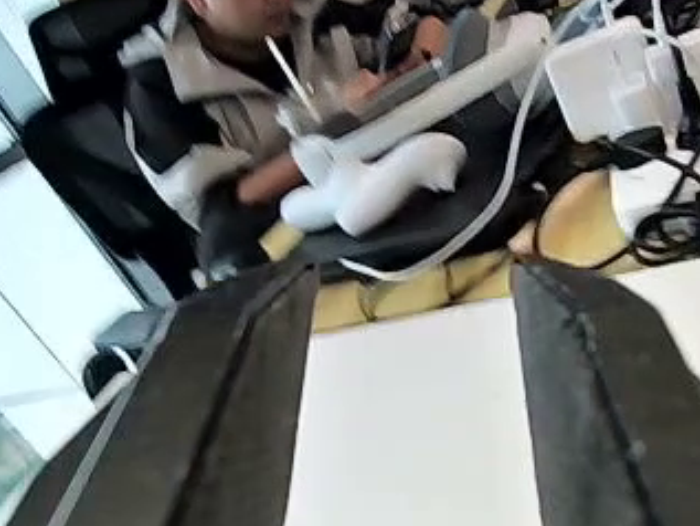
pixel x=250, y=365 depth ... 7.1 cm
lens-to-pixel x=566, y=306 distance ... 7.4 cm
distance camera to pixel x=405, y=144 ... 59.5 cm
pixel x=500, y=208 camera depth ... 52.3 cm
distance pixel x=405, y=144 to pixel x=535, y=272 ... 52.1 cm
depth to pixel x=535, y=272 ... 8.6 cm
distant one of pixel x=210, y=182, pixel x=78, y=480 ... pixel x=210, y=182
